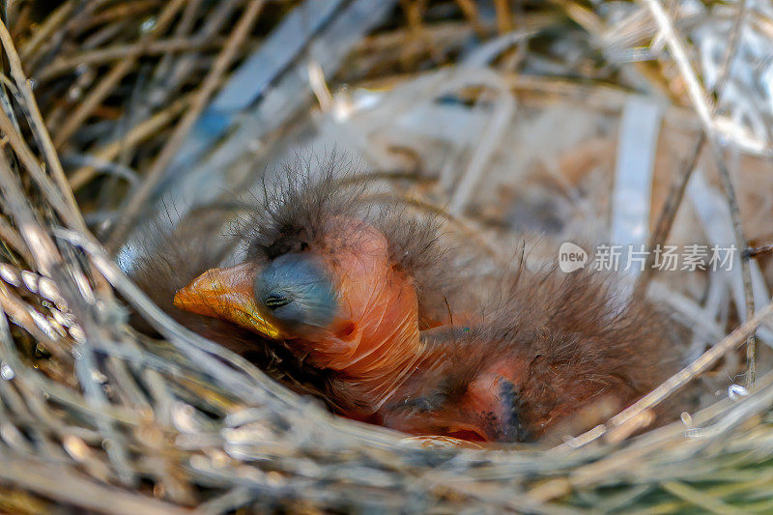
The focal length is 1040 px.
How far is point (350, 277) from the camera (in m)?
0.10
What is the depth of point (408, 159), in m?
0.16
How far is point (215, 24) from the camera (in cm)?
14.9
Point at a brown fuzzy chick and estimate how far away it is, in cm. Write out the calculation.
Position in the image: (398, 291)
Edges: (143, 268), (653, 384)
Size in the image = √((653 - 143)² + (384 - 268)²) = 523 px
Actual size ≈ 5.5 cm
Depth = focal length · actual size / size in the image = 1040 · 5.5 / 523 = 10.9 cm
